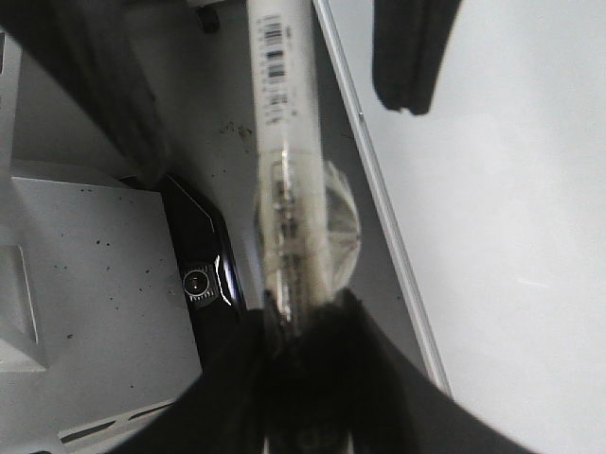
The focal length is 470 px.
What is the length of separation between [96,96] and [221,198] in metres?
1.003

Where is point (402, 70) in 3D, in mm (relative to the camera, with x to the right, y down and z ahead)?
(24, -34, 109)

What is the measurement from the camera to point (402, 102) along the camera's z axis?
116mm

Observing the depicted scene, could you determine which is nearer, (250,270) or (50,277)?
(50,277)

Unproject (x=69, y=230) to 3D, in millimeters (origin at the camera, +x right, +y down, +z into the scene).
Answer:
(-292, 18, 595)

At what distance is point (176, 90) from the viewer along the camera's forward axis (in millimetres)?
1133

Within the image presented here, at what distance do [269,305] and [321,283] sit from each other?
13 millimetres

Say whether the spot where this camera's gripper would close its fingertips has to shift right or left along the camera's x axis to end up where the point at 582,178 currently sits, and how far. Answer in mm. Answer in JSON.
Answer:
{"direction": "right", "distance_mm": 167}

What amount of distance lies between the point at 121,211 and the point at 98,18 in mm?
678

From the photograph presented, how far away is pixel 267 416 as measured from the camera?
0.069 meters

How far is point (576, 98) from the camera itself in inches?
11.05

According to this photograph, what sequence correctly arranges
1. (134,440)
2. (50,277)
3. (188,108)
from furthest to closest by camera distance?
(188,108) > (50,277) > (134,440)

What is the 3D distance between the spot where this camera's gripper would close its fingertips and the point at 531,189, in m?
0.248

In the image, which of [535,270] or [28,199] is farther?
[28,199]

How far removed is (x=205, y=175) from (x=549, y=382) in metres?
0.897

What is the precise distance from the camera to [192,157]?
1.103 metres

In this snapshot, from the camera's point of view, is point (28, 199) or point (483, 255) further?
point (28, 199)

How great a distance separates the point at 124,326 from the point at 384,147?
44.8 cm

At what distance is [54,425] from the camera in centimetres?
48.4

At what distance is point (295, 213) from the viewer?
0.107 m

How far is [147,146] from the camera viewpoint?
0.103 m

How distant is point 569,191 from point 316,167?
24.2cm

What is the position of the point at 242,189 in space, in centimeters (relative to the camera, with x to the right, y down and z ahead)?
(-13.4, -6.2, 109.2)

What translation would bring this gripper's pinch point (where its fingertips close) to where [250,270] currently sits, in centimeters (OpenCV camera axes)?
(-11.6, 9.3, 94.1)

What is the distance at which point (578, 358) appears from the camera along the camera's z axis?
29.7 cm

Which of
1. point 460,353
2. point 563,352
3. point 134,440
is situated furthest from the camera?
point 460,353

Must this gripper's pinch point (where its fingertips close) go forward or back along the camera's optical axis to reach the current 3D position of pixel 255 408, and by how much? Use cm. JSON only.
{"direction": "back", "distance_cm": 4.5}
